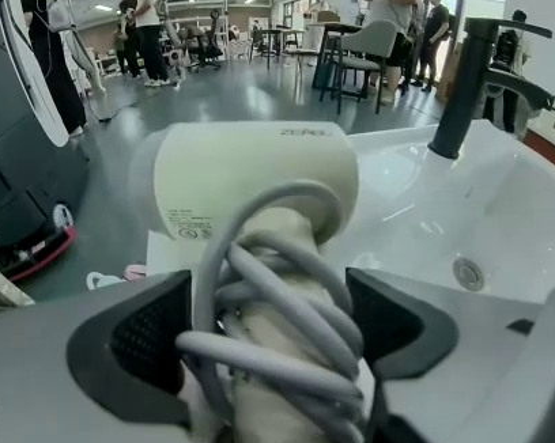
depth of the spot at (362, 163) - 20 cm
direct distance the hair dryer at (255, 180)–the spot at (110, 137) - 166 cm
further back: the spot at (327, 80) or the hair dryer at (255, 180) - the spot at (327, 80)
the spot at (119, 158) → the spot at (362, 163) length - 130 cm
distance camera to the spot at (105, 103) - 171 cm
